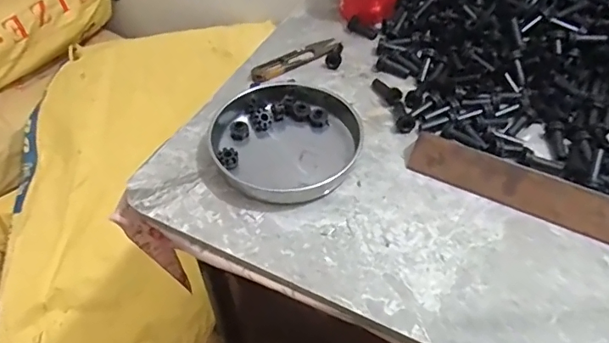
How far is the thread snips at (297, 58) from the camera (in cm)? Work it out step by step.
Edge pixels: (250, 70), (341, 53)
Actual span ≈ 10.6 cm
Span in the image = √((341 − 250)² + (70 − 53)²) = 93 px
Focal length ≈ 490 px
Distance from the camera = focal length × actual span ÷ span in the image = 490 × 10.6 ÷ 93 = 55.8 cm
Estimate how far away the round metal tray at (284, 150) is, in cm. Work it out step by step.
Edge pixels: (207, 141), (363, 141)
Actual span ≈ 15.0 cm
Span in the image = 363 − 207 = 156 px
Distance from the camera = focal length × actual span ÷ span in the image = 490 × 15.0 ÷ 156 = 47.1 cm
